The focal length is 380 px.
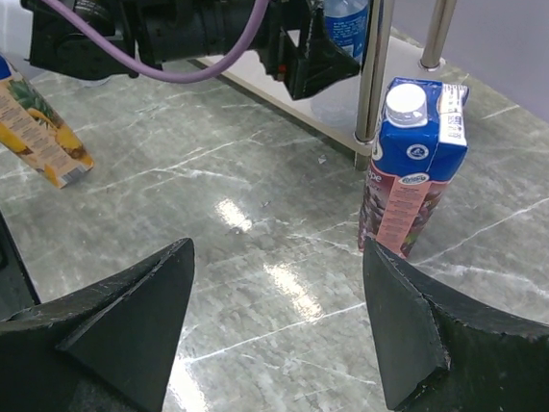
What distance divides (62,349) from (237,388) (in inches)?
15.59

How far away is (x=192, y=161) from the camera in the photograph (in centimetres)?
57.9

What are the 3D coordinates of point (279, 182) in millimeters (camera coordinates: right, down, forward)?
(7, -34, 543)

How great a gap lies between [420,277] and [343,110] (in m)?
0.436

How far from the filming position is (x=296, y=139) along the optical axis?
57.5 cm

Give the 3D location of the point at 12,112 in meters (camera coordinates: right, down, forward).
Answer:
(-0.318, -0.114, 0.466)

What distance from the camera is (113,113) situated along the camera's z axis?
2.132 feet

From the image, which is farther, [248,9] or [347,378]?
[347,378]

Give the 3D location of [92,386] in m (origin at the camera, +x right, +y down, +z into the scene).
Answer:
(-0.037, 0.037, 0.078)

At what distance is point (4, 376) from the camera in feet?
0.186

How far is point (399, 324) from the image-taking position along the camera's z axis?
95mm

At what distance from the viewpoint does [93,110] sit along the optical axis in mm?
660

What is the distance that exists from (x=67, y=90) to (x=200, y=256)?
432 mm

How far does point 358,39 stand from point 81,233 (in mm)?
447

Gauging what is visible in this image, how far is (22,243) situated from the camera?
550mm

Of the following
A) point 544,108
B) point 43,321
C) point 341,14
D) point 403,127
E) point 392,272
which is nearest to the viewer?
point 43,321

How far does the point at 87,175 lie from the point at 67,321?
0.583m

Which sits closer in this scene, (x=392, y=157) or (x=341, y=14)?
(x=392, y=157)

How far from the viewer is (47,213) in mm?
569

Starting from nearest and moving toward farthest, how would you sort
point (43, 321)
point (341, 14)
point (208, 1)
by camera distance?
1. point (43, 321)
2. point (208, 1)
3. point (341, 14)

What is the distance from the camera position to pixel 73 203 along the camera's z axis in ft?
1.873

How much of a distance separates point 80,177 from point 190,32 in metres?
0.369

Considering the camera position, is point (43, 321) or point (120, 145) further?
point (120, 145)
